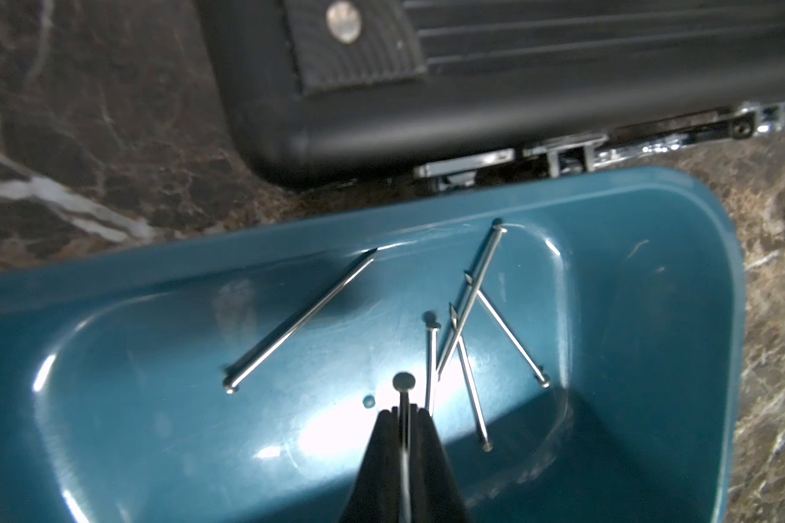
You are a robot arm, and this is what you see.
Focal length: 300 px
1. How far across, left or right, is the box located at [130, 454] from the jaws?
Left: 10.2 centimetres.
